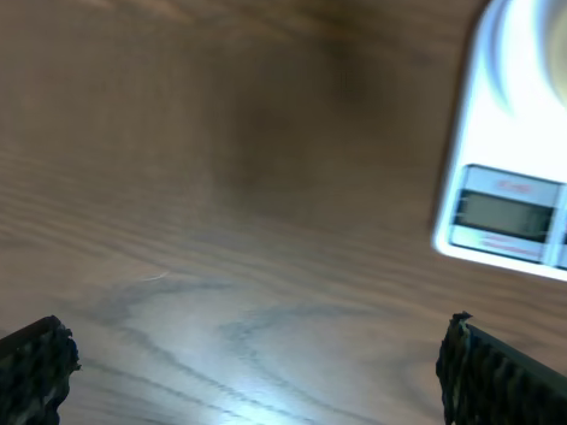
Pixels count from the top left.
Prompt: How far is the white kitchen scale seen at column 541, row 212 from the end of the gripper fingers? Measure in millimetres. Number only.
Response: 246

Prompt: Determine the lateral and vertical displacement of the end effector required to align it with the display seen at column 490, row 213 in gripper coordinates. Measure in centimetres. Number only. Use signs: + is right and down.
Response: (+15.2, +4.3)

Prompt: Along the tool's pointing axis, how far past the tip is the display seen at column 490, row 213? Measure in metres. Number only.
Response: 0.157

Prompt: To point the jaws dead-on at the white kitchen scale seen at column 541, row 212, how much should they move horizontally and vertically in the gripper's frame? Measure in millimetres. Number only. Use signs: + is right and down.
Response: (+185, +42)

